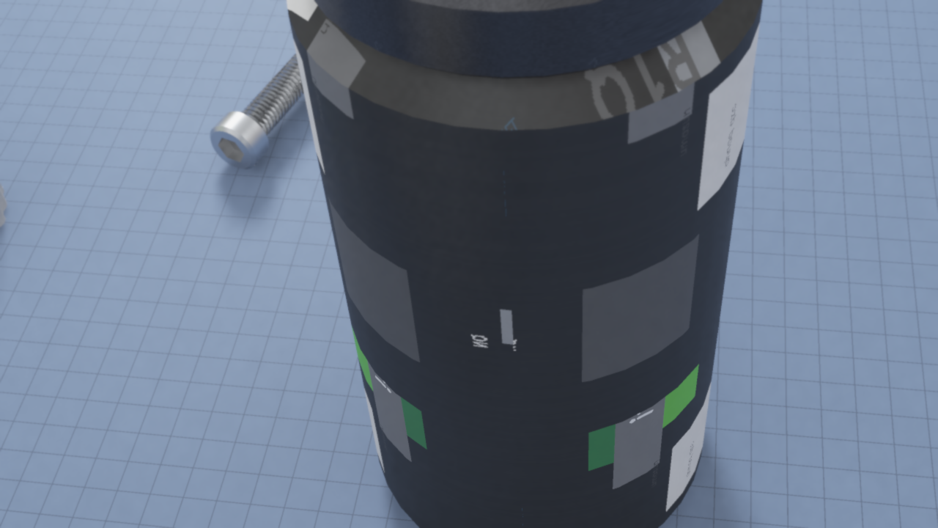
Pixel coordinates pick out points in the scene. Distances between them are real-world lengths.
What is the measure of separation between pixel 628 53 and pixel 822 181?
0.626 ft

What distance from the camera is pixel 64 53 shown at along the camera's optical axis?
16.09 inches

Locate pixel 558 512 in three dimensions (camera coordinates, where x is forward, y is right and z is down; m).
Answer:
(0.256, 0.018, 0.049)

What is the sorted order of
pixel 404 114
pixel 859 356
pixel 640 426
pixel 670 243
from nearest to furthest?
1. pixel 404 114
2. pixel 670 243
3. pixel 640 426
4. pixel 859 356

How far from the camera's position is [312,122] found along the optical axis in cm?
21.2

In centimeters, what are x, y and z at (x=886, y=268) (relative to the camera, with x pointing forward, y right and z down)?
(33.0, 10.7, 0.1)

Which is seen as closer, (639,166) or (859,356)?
(639,166)

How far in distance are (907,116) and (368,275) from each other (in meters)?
0.21

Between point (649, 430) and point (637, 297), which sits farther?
point (649, 430)

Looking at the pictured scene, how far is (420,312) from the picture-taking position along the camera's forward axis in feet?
0.71

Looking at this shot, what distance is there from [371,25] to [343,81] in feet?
0.04

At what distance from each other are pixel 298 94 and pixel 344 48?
19.3 centimetres

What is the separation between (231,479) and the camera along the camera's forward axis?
30.0 cm

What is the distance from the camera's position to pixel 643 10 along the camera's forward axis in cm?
17.2

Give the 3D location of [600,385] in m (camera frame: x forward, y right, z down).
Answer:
(0.227, 0.023, 0.021)

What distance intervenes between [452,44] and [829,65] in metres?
0.24

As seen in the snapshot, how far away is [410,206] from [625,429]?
0.227 feet

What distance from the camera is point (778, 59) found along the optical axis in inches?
15.21

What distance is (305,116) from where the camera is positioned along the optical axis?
1.253ft

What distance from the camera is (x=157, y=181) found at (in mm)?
367

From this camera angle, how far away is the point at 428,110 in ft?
0.59

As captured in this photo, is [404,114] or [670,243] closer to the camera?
[404,114]

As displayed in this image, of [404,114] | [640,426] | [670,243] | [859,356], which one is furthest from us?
[859,356]
